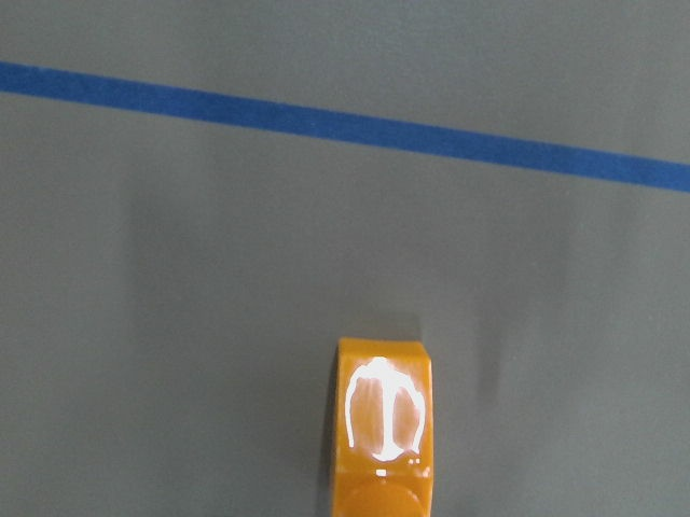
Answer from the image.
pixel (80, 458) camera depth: 19.0 cm
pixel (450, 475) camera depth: 19.7 cm
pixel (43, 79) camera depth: 17.1 cm
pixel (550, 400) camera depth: 19.4 cm
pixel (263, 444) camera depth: 19.1 cm
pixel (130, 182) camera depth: 17.7 cm
